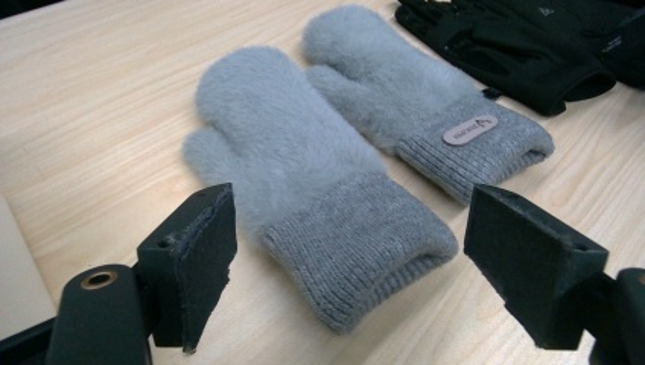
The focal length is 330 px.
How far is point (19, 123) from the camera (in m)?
0.260
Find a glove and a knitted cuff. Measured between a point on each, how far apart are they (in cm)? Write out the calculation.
Glove: pixel (403, 96), depth ≈ 23.4 cm
Knitted cuff: pixel (356, 245), depth ≈ 15.5 cm
Offset across the image ≈ 10.0 cm
Depth offset = 23.4 − 15.5 = 7.9 cm
Total distance = √(offset across the image² + depth offset²) = √(10.0² + 7.9²) = 12.7 cm
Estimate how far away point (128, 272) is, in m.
0.065
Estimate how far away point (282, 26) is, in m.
0.345
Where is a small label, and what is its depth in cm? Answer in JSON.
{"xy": [460, 134], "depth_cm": 19.9}
